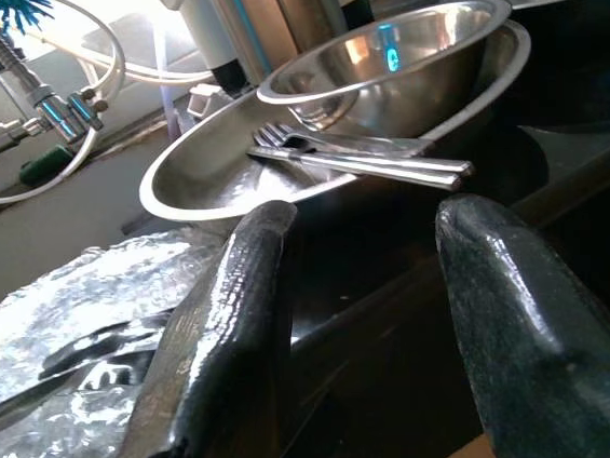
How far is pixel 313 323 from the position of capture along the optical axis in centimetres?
14.3

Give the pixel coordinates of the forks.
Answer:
(347, 156)

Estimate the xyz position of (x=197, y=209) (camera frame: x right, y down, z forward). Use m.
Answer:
(-0.055, -0.010, 0.219)

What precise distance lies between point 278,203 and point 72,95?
1.245 ft

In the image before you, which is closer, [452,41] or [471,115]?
[471,115]

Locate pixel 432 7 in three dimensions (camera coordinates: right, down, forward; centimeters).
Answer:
(6.7, -11.7, 22.1)

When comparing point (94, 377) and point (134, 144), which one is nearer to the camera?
point (94, 377)

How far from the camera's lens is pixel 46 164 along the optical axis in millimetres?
519

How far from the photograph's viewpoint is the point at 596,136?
17.2 centimetres

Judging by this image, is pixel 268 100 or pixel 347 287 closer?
pixel 347 287

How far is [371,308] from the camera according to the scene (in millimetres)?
140

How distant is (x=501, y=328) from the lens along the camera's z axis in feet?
0.209

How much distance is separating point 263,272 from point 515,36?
0.159 meters

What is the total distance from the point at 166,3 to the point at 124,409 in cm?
42.7

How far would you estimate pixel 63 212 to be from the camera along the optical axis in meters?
0.552

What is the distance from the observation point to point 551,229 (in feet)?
0.511

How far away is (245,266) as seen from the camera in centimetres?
6.6

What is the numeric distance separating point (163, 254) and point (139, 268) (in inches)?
0.41
